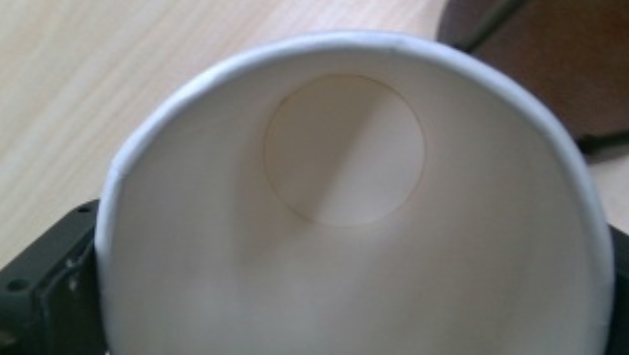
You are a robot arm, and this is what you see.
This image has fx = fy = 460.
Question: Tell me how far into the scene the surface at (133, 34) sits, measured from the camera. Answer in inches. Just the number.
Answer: 8.5

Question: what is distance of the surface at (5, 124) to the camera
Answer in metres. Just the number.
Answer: 0.212

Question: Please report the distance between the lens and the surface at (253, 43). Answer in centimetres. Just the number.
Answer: 21.6

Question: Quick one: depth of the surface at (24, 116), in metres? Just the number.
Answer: 0.212

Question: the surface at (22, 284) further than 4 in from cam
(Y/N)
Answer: N

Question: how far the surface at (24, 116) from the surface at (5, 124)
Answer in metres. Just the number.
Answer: 0.011

